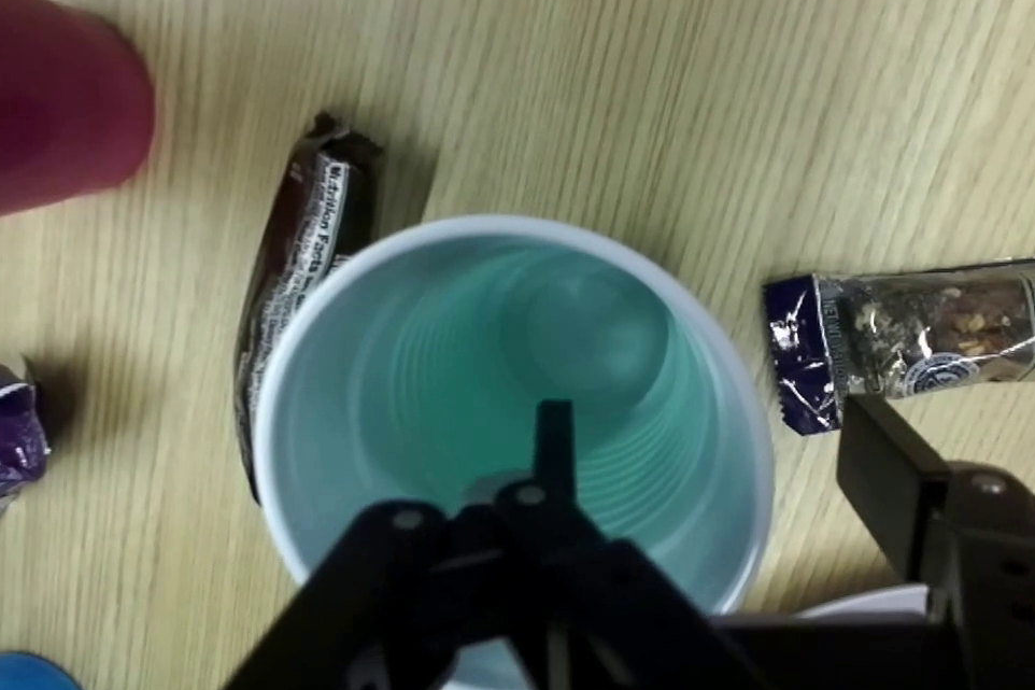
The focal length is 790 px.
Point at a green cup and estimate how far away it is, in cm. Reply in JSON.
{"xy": [495, 313], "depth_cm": 23.7}
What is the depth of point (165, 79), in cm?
25.3
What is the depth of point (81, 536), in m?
0.300
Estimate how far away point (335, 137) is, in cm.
23.0
